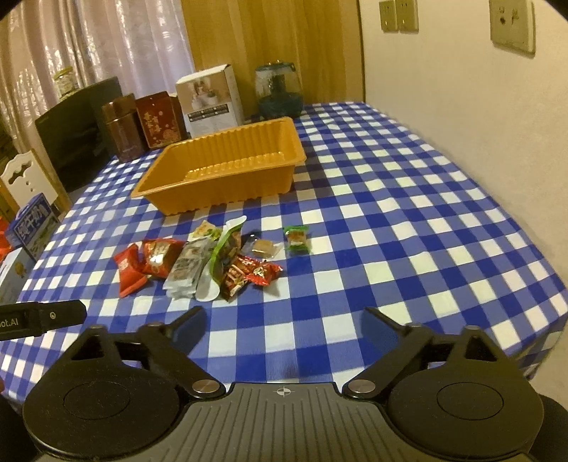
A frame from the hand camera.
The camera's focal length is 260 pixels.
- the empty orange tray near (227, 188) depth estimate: 38.5 centimetres.
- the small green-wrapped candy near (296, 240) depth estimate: 30.9 centimetres.
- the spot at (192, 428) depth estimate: 4.2 centimetres.
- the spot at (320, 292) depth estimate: 26.7 centimetres.
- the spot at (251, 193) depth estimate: 40.1 centimetres.
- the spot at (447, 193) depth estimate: 35.7 centimetres.
